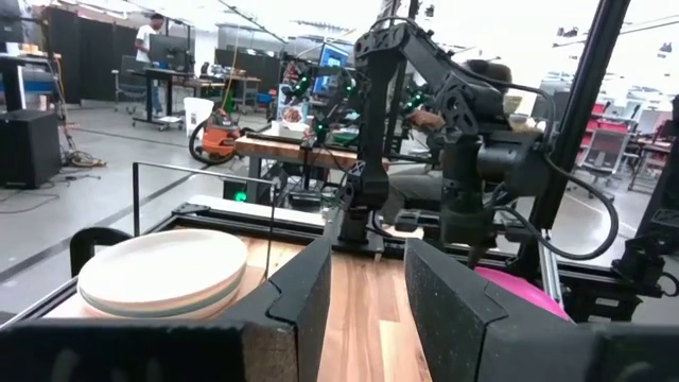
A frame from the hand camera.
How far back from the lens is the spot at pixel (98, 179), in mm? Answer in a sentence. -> Measured from the camera, the spot at pixel (98, 179) is 3150 mm away.
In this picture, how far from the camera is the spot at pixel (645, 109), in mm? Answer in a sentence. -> From where the picture was taken, the spot at pixel (645, 109) is about 4607 mm away.
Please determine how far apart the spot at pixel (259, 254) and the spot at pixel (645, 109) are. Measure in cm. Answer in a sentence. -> The distance from the spot at pixel (259, 254) to the spot at pixel (645, 109) is 595.6 cm.
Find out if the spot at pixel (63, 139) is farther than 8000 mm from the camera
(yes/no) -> no
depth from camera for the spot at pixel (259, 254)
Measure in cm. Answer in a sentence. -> Along the camera's viewing axis, the spot at pixel (259, 254) is 65.3 cm out.
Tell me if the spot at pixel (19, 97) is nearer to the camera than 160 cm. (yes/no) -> no
